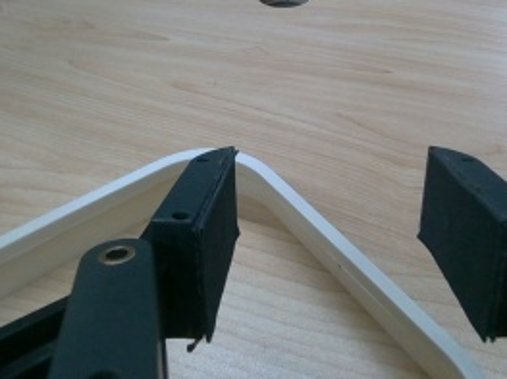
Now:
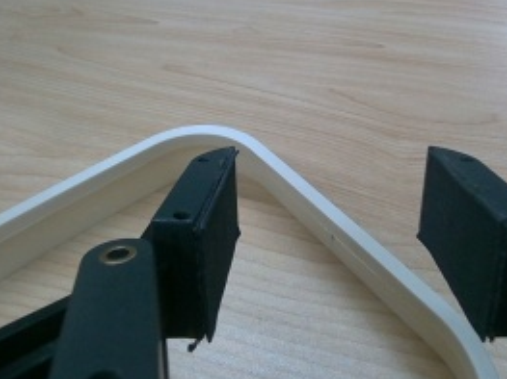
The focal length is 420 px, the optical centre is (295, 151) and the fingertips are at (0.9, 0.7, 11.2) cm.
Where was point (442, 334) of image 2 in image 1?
[446, 368]
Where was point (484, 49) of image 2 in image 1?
[490, 79]
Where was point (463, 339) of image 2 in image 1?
[465, 370]
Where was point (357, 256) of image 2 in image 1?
[362, 285]
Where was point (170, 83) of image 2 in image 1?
[180, 101]
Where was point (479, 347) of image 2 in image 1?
[478, 376]
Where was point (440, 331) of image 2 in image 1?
[444, 366]
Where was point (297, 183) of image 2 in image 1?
[302, 207]
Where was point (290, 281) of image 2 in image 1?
[295, 309]
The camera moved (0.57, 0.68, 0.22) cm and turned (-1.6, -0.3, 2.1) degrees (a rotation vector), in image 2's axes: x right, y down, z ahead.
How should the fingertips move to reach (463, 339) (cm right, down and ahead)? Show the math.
Same point in image 1: (465, 370)
Lens distortion: too large to triangulate
Estimated depth ≈ 13.1 cm
Right of the camera = (x - centre x) * depth / focal length = (463 - 295) * 13.1 / 420 = 5.2 cm
Down from the camera = (y - centre y) * depth / focal length = (339 - 151) * 13.1 / 420 = 5.9 cm
Offset = (right, down, depth) - fingertips = (5.2, 5.9, 13.1) - (0.9, 0.7, 11.2) = (4.3, 5.2, 1.9) cm
Would the fingertips close on that exact spot? no
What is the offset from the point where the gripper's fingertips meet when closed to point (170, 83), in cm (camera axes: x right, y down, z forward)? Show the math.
Same point in image 1: (180, 101)
Lens distortion: small, but there's too little parallax to triangulate reliably
Estimated depth ≈ 27.3 cm
Right of the camera = (x - centre x) * depth / focal length = (170 - 295) * 27.3 / 420 = -8.1 cm
Down from the camera = (y - centre y) * depth / focal length = (83 - 151) * 27.3 / 420 = -4.4 cm
Offset = (right, down, depth) - fingertips = (-8.1, -4.4, 27.3) - (0.9, 0.7, 11.2) = (-9.0, -5.1, 16.1) cm
Would the fingertips close on that exact spot? no
